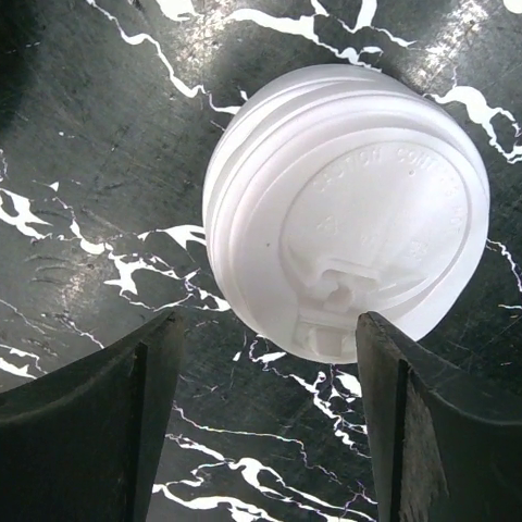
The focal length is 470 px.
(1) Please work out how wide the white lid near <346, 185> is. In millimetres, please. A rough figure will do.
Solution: around 89 millimetres
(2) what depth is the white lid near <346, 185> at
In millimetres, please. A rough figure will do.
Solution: around 128 millimetres
